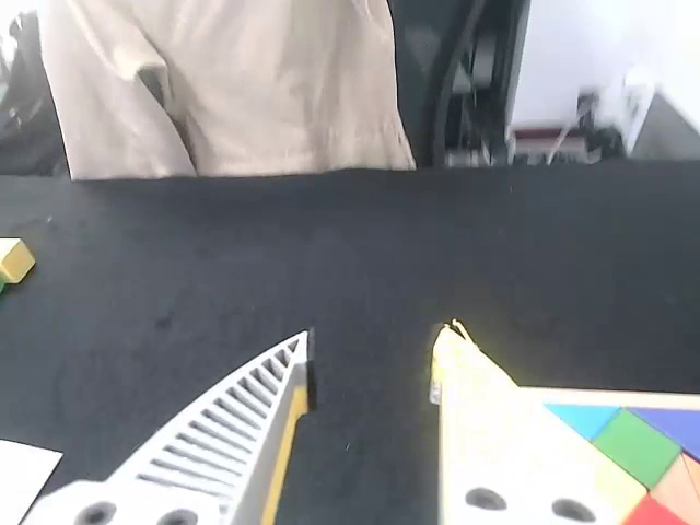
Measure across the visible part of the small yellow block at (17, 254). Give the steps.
Physical span ≈ 4.0 cm
Opposite edges: (17, 238), (17, 282)
Apparent span = 282 - 238 = 44 px
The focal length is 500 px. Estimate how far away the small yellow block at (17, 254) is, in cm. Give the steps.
Distance from the camera = focal length · physical span / apparent span = 500 · 4.0 / 44 = 45.5 cm
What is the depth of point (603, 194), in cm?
47.4
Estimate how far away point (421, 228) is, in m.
0.46
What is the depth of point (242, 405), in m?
0.10
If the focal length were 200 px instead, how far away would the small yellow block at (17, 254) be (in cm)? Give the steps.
Distance from the camera = focal length · physical span / apparent span = 200 · 4.0 / 44 = 18.2 cm
